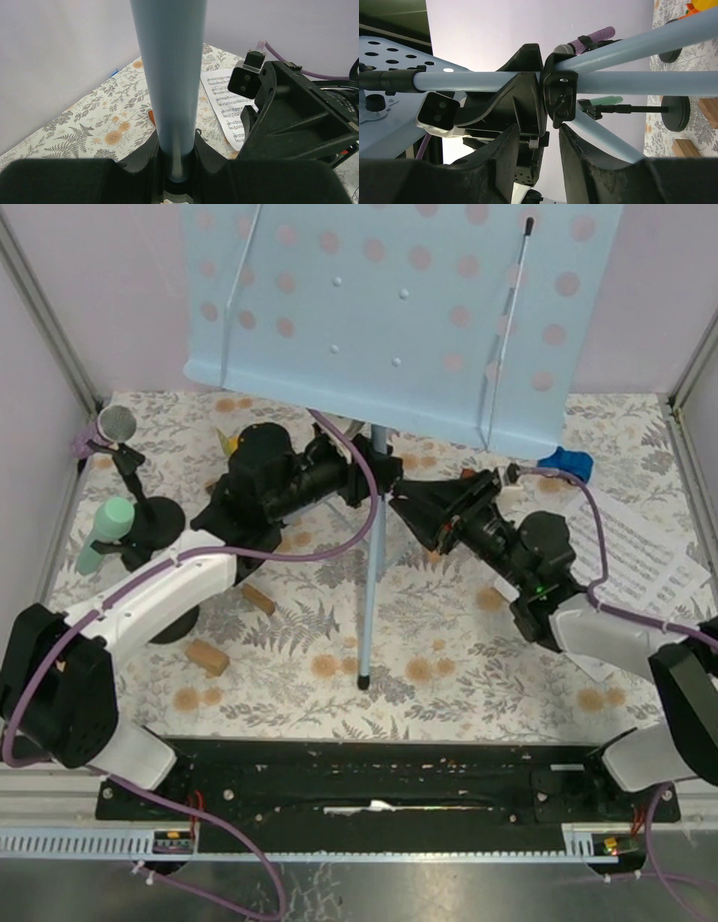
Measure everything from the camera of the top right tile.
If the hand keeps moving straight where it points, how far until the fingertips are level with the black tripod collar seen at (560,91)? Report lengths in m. 0.016 metres
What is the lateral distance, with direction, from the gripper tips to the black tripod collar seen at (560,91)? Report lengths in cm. right by 1.6 centimetres
